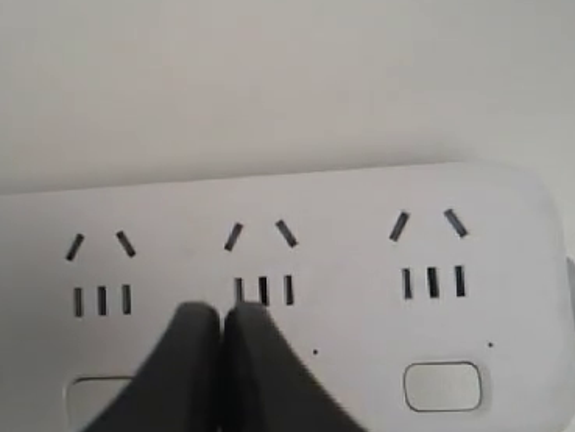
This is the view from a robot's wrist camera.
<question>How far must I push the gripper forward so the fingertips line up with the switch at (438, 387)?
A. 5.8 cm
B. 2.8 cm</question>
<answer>A. 5.8 cm</answer>
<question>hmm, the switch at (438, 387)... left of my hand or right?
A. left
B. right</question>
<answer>B. right</answer>
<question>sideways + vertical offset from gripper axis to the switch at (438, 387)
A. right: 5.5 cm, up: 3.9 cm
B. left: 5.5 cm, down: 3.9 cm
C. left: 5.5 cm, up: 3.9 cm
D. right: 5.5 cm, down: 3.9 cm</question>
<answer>D. right: 5.5 cm, down: 3.9 cm</answer>
